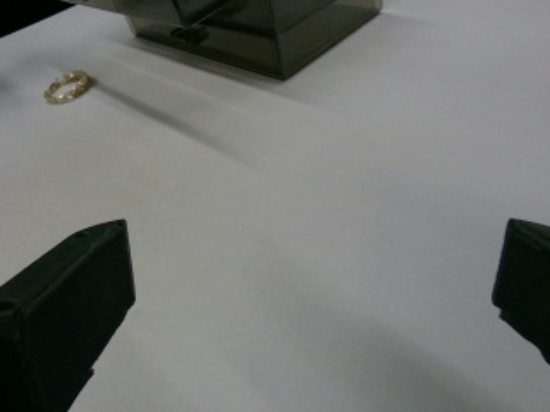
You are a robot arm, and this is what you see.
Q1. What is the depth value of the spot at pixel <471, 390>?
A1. Approximately 0.122 m

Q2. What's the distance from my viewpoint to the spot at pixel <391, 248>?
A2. Approximately 0.166 m

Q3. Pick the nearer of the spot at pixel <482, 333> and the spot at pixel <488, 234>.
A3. The spot at pixel <482, 333>

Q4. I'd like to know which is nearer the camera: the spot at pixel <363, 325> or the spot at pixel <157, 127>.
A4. The spot at pixel <363, 325>

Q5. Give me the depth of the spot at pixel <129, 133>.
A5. Approximately 0.275 m

